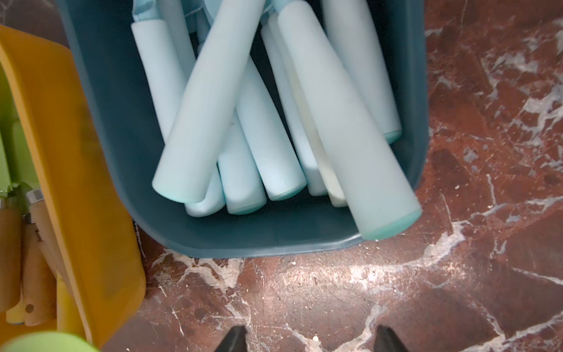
Check whether the dark blue box at <108, 88> lies at a greater depth than the yellow box at <71, 150>. Reply YES or NO. NO
Need to know the nearer one: point <32, 26> or point <435, 197>. point <435, 197>
Estimate how far from the lens point <172, 38> is. I need it in centimetres. Round it. Don't use digits. sixteen centimetres
Less than 10 centimetres from the camera: is that where point <559, 169> is? Reply YES or NO. NO
How far is the yellow box at <71, 150> from the dark blue box at <108, 88>? I need it in centimetres. Round it. Don't use digits. six centimetres
How far away from the viewer does point <501, 51> sit? I need it in centimetres. Round it. Don't use digits. fourteen centimetres
Need depth of point <439, 32> from the camera. I need it in centimetres. Round it. Don't use digits. fifteen centimetres
Give me the depth of point <100, 130>. I need it in centimetres. Round it. Don't use digits. sixteen centimetres
